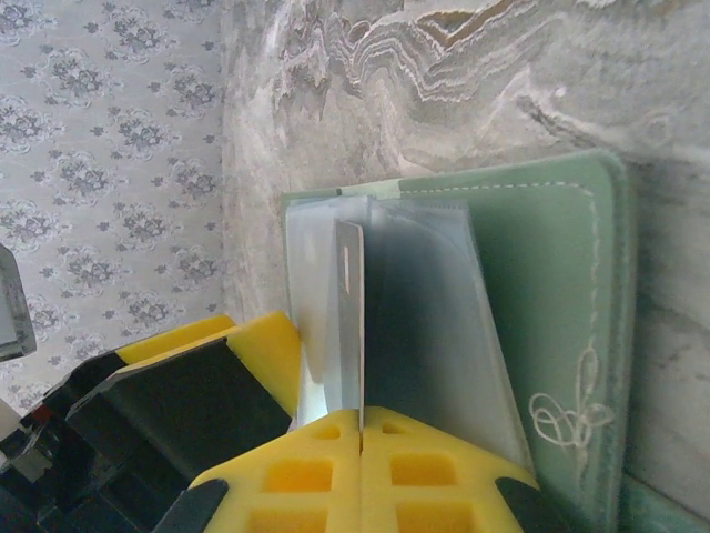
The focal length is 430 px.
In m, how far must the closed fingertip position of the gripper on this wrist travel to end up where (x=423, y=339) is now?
0.024

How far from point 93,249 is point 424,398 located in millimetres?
568

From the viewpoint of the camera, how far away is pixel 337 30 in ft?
0.496

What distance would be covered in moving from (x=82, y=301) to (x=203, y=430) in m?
0.519

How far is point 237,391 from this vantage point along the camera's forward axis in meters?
0.137

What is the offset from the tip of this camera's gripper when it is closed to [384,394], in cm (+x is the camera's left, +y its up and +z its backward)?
(-0.6, 0.2, -1.9)

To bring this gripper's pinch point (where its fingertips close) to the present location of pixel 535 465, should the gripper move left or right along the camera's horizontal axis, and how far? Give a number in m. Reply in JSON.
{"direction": "right", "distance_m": 0.028}

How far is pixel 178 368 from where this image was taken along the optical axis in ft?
0.423

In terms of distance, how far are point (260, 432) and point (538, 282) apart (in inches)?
4.15

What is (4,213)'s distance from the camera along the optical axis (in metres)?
0.502

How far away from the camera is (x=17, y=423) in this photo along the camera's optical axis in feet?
0.543

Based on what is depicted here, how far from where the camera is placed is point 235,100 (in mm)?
402

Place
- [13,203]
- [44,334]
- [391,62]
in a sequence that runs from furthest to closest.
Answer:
1. [44,334]
2. [13,203]
3. [391,62]

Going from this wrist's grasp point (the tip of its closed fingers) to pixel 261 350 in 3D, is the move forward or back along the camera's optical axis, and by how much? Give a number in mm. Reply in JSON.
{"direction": "forward", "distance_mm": 52}

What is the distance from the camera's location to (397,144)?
0.372ft

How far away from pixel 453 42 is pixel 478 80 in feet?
0.044

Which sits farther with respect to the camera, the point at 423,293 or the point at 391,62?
the point at 391,62

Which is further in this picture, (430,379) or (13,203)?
(13,203)

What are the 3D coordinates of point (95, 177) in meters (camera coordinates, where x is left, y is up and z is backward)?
(0.321, 0.111, -0.529)

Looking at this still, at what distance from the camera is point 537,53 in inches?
2.71

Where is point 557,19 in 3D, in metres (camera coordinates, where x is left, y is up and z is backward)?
(-0.031, 0.038, -0.065)

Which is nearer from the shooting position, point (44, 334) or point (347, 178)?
point (347, 178)

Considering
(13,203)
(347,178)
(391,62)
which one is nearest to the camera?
(391,62)

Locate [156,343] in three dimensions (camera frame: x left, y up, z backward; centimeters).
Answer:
(10.9, -4.2, -23.5)

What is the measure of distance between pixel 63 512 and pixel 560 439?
0.471 ft

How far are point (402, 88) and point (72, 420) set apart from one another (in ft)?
0.412

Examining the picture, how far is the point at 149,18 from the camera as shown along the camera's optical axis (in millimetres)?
519
